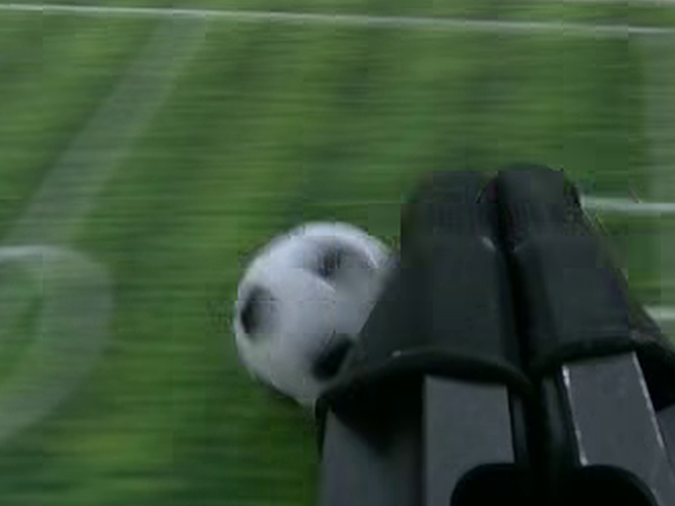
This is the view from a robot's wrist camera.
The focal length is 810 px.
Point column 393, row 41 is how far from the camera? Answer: 6.6 inches.
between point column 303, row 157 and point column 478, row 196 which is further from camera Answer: Point column 303, row 157 is more distant.
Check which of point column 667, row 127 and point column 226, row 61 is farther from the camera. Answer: Point column 226, row 61 is farther.
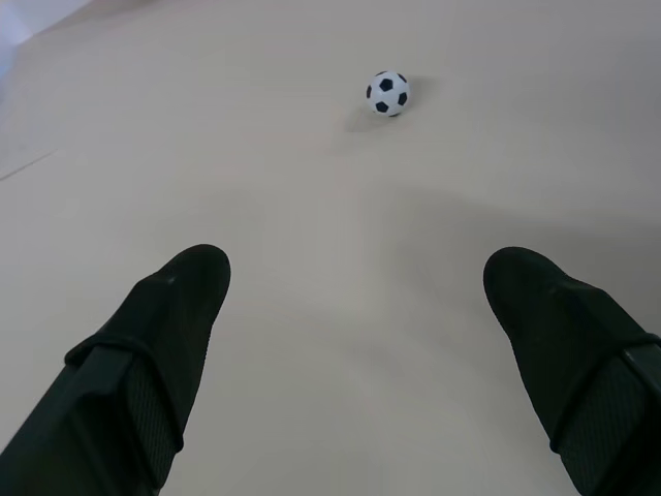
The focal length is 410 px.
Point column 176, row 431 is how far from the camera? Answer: 2.8 inches.
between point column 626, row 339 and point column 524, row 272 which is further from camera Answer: Point column 524, row 272 is more distant.
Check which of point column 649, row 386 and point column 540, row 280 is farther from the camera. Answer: Point column 540, row 280 is farther.
